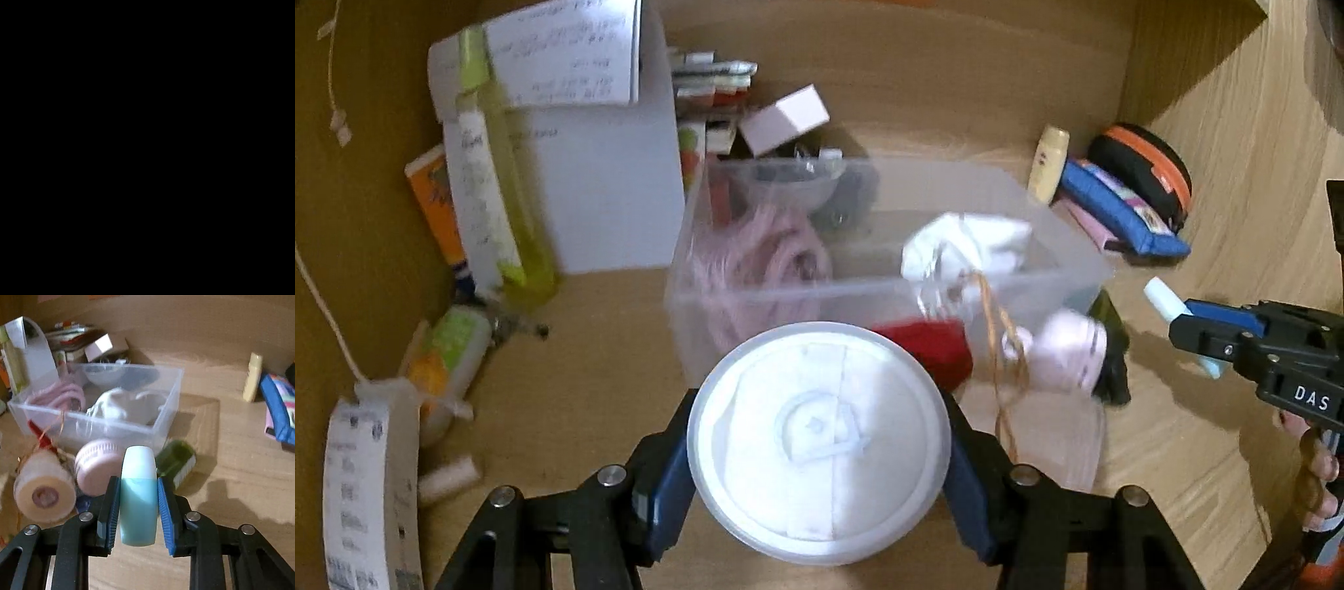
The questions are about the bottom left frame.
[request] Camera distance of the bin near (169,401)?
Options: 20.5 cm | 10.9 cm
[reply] 20.5 cm
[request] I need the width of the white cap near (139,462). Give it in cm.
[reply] 2.2 cm
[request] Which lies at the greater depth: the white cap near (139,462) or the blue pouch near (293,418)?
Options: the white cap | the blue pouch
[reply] the blue pouch
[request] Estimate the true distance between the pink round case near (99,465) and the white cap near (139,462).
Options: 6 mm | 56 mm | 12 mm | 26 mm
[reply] 56 mm
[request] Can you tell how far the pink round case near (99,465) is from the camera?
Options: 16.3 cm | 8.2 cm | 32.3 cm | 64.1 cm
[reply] 16.3 cm
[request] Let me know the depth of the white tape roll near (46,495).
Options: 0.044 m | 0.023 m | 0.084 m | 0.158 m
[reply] 0.158 m
